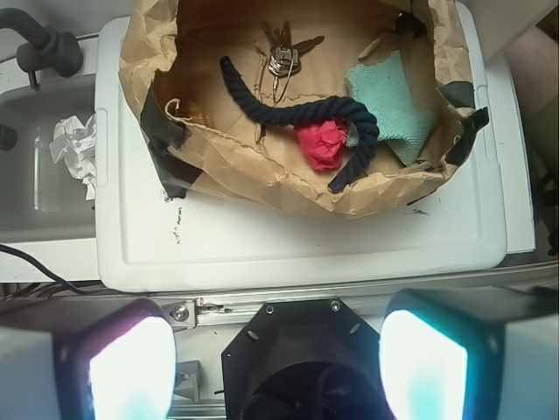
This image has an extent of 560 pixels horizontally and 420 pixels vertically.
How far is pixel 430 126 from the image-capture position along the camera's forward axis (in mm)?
250

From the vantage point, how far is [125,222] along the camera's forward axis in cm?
28.5

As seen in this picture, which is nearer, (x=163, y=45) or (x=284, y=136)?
(x=163, y=45)

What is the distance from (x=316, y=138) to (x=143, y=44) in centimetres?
14.8

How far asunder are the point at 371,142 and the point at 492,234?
15.9 cm

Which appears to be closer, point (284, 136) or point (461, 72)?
point (461, 72)

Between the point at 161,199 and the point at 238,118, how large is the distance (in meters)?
0.11

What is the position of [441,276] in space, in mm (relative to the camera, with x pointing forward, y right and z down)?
(275, 172, 62)

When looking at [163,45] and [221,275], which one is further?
[221,275]

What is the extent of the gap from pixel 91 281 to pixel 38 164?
181mm

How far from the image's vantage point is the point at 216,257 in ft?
0.92

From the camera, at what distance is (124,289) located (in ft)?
0.92

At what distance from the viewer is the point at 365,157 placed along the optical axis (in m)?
0.25

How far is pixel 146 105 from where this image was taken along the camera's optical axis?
17.7 cm

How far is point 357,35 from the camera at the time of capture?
279 millimetres

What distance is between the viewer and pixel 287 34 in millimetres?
281

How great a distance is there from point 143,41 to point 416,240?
0.920 feet

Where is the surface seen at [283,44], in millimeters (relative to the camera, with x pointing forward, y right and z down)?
(281, 18, -170)

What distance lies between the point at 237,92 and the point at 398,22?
172 mm

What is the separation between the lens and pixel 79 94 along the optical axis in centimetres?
32.3

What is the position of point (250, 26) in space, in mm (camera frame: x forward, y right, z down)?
(278, -15, -186)
